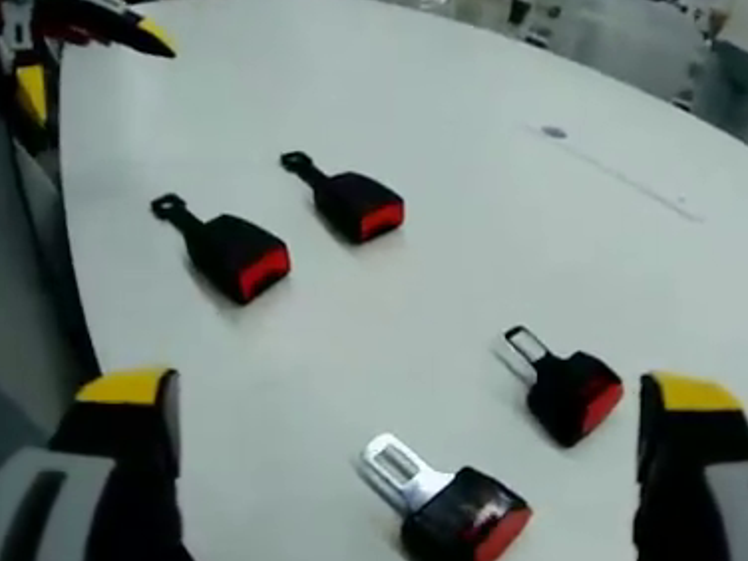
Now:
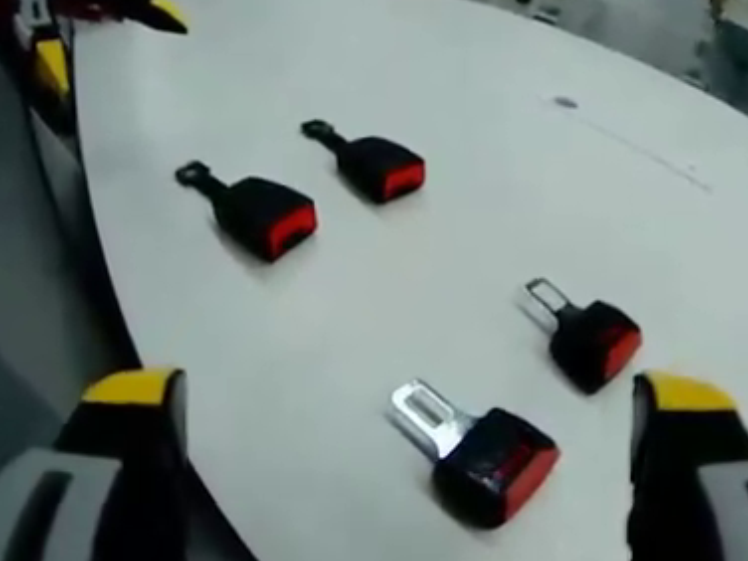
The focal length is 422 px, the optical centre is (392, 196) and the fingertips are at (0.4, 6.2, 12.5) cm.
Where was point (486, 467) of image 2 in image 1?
[455, 524]
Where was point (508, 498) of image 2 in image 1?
[477, 555]
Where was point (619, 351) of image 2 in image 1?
[599, 404]
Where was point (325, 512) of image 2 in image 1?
out of view
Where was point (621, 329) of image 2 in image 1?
[602, 381]
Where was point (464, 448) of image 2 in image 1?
[434, 504]
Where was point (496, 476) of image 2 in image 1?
[466, 533]
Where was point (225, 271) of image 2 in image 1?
[197, 313]
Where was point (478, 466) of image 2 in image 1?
[448, 523]
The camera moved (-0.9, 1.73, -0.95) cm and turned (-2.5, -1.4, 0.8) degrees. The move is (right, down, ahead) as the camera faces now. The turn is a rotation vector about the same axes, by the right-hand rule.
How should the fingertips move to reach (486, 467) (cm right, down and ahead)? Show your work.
Match in image 1: (455, 524)
Lens distortion: too large to triangulate
Estimated depth ≈ 15.2 cm
Right of the camera ≈ 4.0 cm
Down from the camera ≈ 11.7 cm
From the fingertips = (right, down, depth) - fingertips = (4.0, 11.7, 15.2) - (0.4, 6.2, 12.5) = (3.6, 5.5, 2.7) cm
Between the fingers? no
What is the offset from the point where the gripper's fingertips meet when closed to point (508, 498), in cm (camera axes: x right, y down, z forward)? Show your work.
Match in image 1: (477, 555)
Lens distortion: too large to triangulate
Estimated depth ≈ 14.1 cm
Right of the camera ≈ 4.9 cm
Down from the camera ≈ 12.9 cm
From the fingertips = (right, down, depth) - fingertips = (4.9, 12.9, 14.1) - (0.4, 6.2, 12.5) = (4.5, 6.7, 1.6) cm
Between the fingers? no
